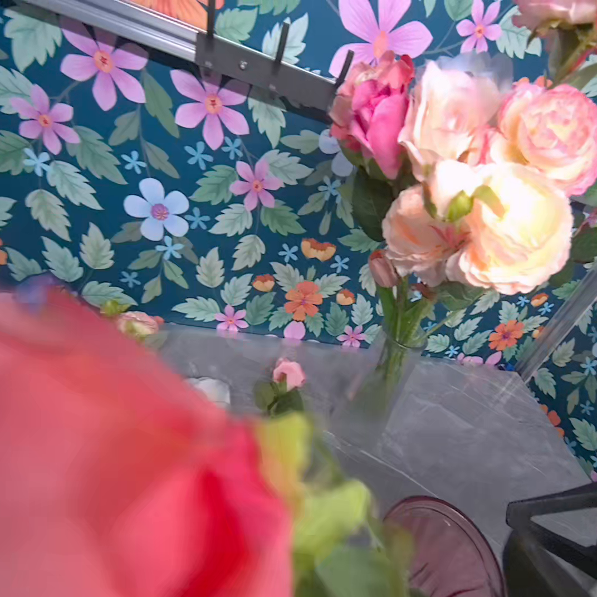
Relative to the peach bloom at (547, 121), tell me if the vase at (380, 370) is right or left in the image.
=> left
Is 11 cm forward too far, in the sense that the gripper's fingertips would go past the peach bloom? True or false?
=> False.
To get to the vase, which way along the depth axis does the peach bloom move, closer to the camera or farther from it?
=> farther
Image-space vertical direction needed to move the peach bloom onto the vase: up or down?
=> down
